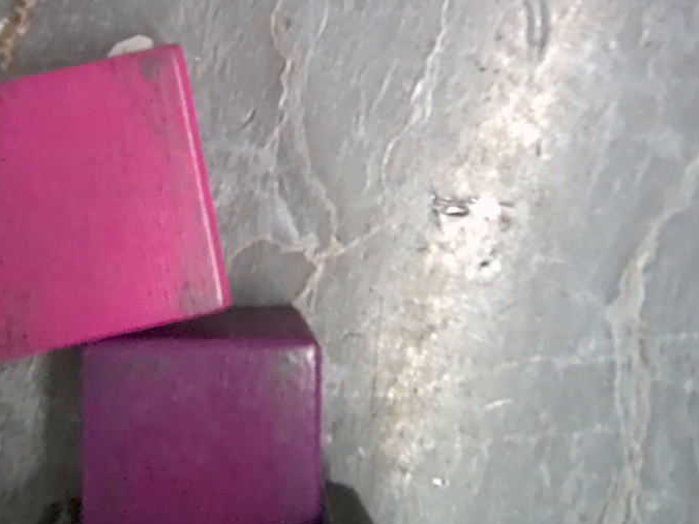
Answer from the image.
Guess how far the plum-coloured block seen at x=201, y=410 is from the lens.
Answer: 8.2 cm
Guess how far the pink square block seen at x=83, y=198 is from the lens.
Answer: 7.6 cm
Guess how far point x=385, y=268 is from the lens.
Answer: 10.2 cm
